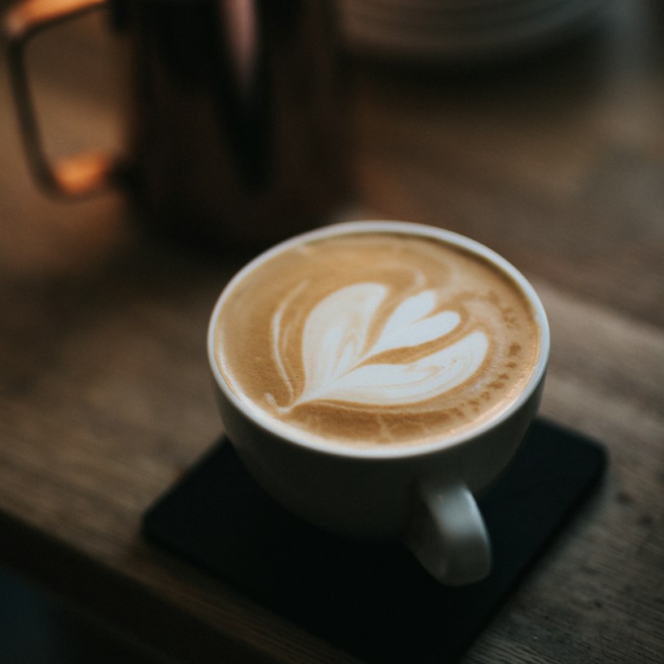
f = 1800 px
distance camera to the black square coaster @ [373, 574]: 52.7 centimetres.
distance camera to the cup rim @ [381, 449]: 47.4 centimetres.
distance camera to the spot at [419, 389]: 49.5 centimetres.
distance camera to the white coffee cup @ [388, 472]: 47.2 centimetres.
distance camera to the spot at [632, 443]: 57.3 centimetres.
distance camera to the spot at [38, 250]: 67.3 centimetres.
